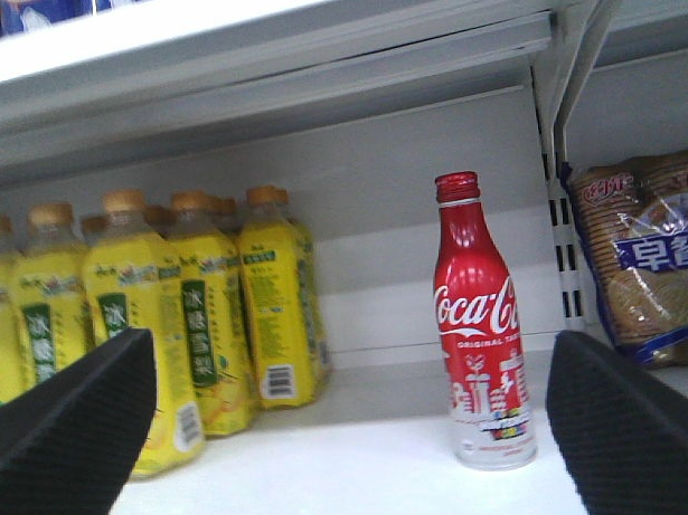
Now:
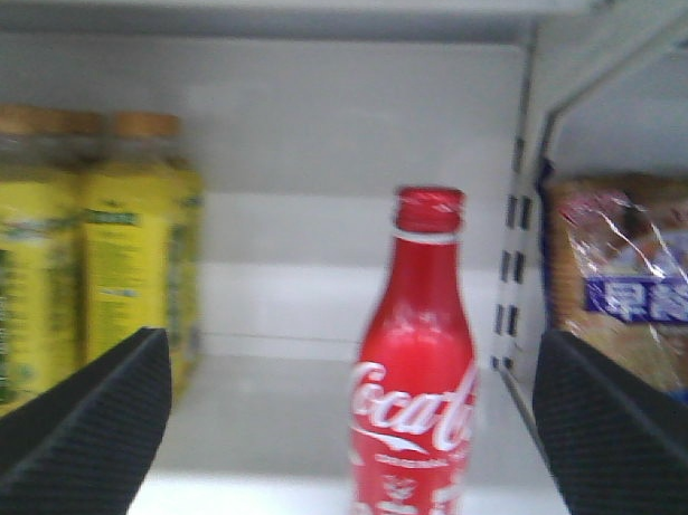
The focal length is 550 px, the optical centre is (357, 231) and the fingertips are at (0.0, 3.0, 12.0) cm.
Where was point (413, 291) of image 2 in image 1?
[456, 236]
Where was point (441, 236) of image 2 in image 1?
[468, 199]
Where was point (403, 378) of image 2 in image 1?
[460, 289]
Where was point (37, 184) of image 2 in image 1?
[212, 237]
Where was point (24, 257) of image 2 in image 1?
[212, 283]
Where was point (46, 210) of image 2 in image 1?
[221, 252]
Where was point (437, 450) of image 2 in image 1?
[494, 333]
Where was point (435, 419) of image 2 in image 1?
[487, 311]
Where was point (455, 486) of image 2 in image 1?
[512, 359]
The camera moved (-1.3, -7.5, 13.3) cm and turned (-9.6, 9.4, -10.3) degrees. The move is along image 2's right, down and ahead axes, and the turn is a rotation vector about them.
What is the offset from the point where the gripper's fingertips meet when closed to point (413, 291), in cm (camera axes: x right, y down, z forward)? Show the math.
In image 1: (456, 236)
Lens distortion: small
With the camera's turn undone = (456, 236) rotated by (9.6, -9.4, 10.3) degrees = (371, 154)
Disparity in y = 154 - 291 = -137 px
Pixels from centre = 154 - 231 = -77 px
Depth = (focal length * move down - pixels from centre * move ahead) / disparity = (550 * (-7.5) - (-77) * 13.3) / (-137) = (-4125 - (-1024.1)) / (-137) = -3100.9 / (-137) = 22.6 cm
Right of the camera = (x - centre x) * depth / focal length = (413 - 357) * 22.6 / 550 = 2.3 cm
Down from the camera = (y - centre y) * depth / focal length = (291 - 231) * 22.6 / 550 = 2.5 cm
From the fingertips = (right, down, depth) - fingertips = (2.3, 2.5, 22.6) - (0.0, 3.0, 12.0) = (2.3, -0.5, 10.6) cm
Between the fingers? no
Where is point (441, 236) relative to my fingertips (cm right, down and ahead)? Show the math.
In image 1: (468, 199)
Lens distortion: small
With the camera's turn undone = (468, 199) rotated by (9.6, -9.4, 10.3) degrees = (390, 119)
Disparity in y = 119 - 236 = -117 px
Pixels from centre = 119 - 231 = -112 px
Depth = (focal length * move down - pixels from centre * move ahead) / disparity = (550 * (-7.5) - (-112) * 13.3) / (-117) = (-4125 - (-1489.6)) / (-117) = -2635.4 / (-117) = 22.5 cm
Right of the camera = (x - centre x) * depth / focal length = (441 - 357) * 22.5 / 550 = 3.4 cm
Down from the camera = (y - centre y) * depth / focal length = (236 - 231) * 22.5 / 550 = 0.2 cm
From the fingertips = (right, down, depth) - fingertips = (3.4, 0.2, 22.5) - (0.0, 3.0, 12.0) = (3.4, -2.8, 10.5) cm
Between the fingers? no
